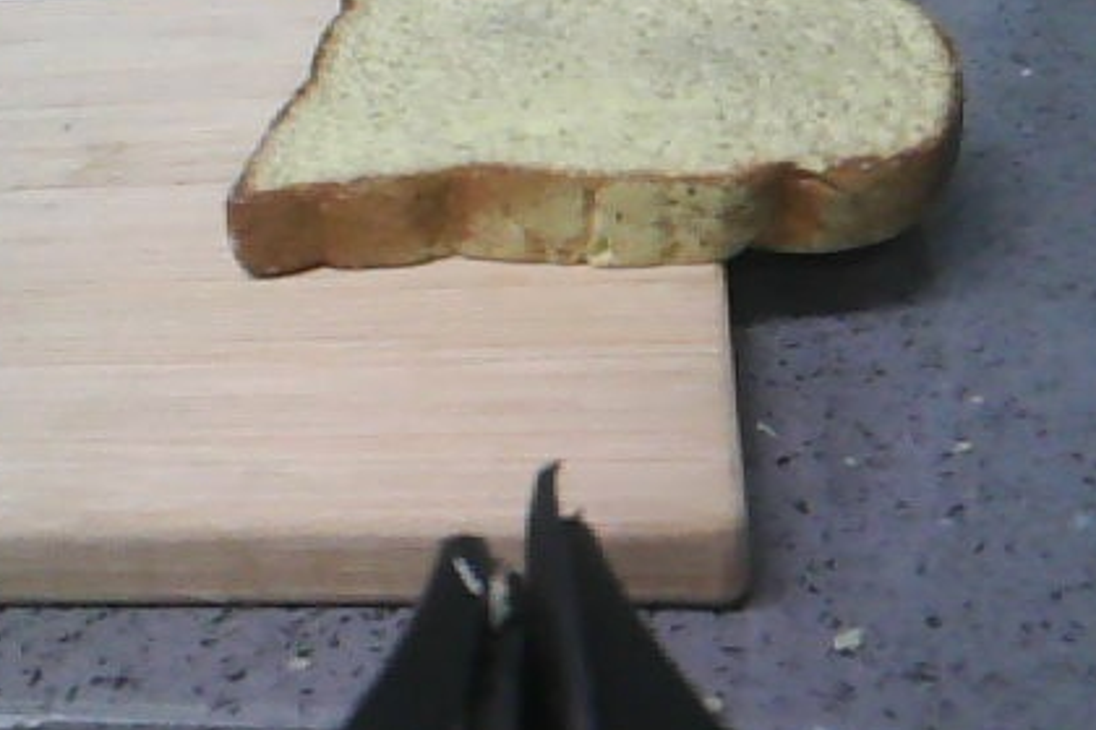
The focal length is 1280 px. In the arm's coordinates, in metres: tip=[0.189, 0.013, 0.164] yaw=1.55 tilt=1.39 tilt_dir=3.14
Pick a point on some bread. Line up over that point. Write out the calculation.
Bread: pixel (622, 113)
Where the gripper would land: below the image
Gap right in the image ≈ 0.020 m
Gap up in the image ≈ 0.154 m
Image right, in the arm's axes = (cos(yaw), sin(yaw)) = (cos(1.55), sin(1.55)) = (0.021, 1.000)
Image up, in the arm's axes = (-sin(yaw), cos(yaw)) = (-1.000, 0.021)
Move = gap right × image right + gap up × image up = 0.020 × (0.021, 1.000) + 0.154 × (-1.000, 0.021) = (-0.154, 0.023) m
New position = tip + move = (0.189, 0.013) + (-0.154, 0.023) = (0.035, 0.036) m
Length of the move = √((-0.154)² + 0.023²) = 0.156 m
Lined up before moving (within 0.02 m)? 0.156 ≥ 0.02, so no
